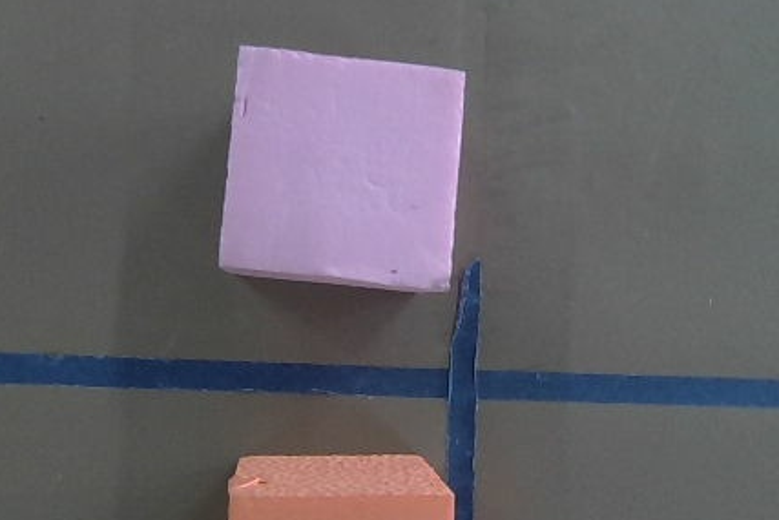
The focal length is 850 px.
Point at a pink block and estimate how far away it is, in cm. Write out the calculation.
Location: (343, 152)
Opposite edges: (228, 159), (457, 181)
Size in pixels = sqrt((457 - 228)**2 + (181 - 159)**2) = 230 px
True size ~ 6.2 cm
Distance from the camera = focal length * true size / size in pixels = 850 * 6.2 / 230 = 22.9 cm
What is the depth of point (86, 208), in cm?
27.6
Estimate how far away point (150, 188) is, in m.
0.279
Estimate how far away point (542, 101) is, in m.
0.297
